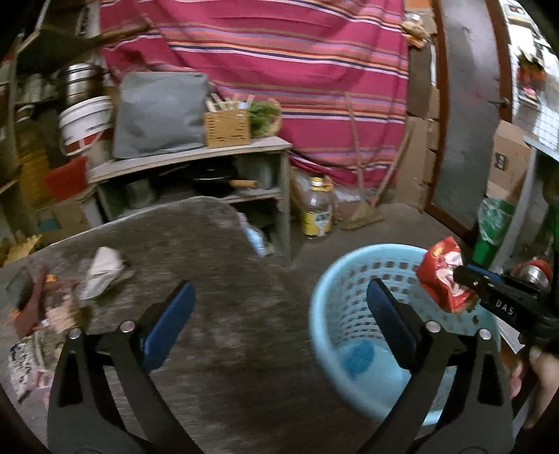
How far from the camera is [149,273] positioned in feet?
0.84

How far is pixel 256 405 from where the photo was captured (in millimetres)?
124

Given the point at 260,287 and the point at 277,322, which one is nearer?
the point at 277,322

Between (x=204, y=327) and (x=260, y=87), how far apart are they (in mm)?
1071

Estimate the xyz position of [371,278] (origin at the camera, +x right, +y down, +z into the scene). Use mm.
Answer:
(141, 84, 302)

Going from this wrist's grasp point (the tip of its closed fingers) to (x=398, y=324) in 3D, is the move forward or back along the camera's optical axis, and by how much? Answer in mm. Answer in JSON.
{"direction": "back", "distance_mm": 59}

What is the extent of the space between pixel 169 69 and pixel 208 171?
0.58 metres

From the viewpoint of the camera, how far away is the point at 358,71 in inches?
39.23

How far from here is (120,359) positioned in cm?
4.4

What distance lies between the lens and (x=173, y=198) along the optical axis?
2.729ft

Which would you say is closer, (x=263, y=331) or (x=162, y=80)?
(x=263, y=331)

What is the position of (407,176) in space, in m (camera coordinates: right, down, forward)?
(0.978, -0.354, 1.419)

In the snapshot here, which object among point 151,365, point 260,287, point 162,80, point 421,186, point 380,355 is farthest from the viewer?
point 421,186

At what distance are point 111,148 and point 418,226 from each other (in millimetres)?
1854

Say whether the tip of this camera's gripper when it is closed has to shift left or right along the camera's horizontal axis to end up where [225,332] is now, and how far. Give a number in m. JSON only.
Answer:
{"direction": "left", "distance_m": 0.053}

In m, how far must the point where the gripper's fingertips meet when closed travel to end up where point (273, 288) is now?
0.12

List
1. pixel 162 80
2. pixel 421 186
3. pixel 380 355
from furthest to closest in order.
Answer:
pixel 421 186
pixel 162 80
pixel 380 355

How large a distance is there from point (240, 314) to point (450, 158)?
158.8 cm

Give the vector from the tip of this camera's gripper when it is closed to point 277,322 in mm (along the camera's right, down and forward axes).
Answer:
(-1, 63, 66)

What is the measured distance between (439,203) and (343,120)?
3.056 ft

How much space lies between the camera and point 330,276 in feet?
0.78

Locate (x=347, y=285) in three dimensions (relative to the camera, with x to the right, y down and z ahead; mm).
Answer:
(96, 88, 285)

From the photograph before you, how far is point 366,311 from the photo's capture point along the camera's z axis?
33.5 cm

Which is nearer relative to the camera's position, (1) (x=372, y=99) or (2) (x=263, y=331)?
(2) (x=263, y=331)

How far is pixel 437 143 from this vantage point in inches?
44.83

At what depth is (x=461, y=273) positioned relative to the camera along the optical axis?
0.17 meters

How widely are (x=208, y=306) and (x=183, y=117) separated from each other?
2.286ft
